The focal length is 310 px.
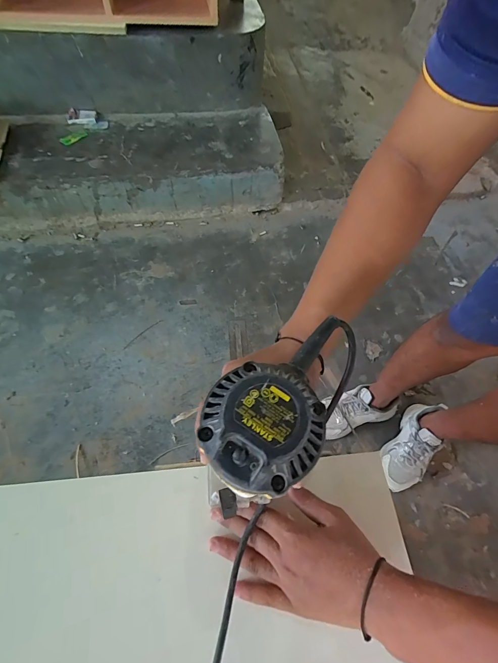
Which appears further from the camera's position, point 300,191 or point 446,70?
point 300,191

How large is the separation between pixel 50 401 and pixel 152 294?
0.438 meters

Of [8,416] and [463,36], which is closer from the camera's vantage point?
[463,36]

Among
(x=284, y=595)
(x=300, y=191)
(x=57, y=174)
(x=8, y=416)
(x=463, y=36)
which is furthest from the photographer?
(x=300, y=191)

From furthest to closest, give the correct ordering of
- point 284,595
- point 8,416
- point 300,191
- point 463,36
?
1. point 300,191
2. point 8,416
3. point 284,595
4. point 463,36

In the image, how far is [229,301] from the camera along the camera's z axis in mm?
1077

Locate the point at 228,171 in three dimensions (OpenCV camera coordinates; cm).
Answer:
(-7.4, -56.7, 111.5)

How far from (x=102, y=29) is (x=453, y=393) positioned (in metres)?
1.701

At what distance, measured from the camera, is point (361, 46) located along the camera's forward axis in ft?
6.562

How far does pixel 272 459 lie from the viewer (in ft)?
0.537

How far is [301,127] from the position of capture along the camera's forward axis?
149.1cm

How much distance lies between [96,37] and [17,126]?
0.404 meters

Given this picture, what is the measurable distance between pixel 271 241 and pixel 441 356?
789 mm

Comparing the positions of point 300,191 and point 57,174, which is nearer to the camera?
point 57,174

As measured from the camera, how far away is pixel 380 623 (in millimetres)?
242

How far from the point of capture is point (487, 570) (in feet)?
2.445

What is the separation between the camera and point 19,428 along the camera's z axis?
834 mm

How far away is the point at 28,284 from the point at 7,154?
0.434 m

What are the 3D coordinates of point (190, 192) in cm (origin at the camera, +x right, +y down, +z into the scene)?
(-21.2, -50.5, 114.5)

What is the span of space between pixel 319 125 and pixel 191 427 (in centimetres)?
152.6

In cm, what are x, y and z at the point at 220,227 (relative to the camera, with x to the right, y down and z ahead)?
(-11.7, -42.8, 129.1)

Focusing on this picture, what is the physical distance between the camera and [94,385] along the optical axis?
0.898 m

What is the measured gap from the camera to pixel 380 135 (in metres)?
1.561
